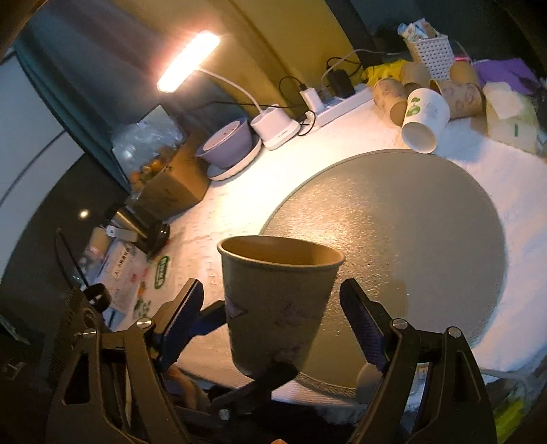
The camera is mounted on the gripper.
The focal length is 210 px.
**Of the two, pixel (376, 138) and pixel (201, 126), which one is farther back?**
pixel (201, 126)

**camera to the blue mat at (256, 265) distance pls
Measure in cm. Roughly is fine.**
I can't tell, because I don't see any blue mat.

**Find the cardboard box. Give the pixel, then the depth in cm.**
(170, 184), 48 centimeters

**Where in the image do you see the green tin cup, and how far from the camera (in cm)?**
I can't see the green tin cup here.

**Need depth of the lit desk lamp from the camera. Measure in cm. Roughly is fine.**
approx. 29 centimeters

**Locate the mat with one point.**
(410, 219)

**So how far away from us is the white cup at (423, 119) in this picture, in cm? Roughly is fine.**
approx. 18 centimeters

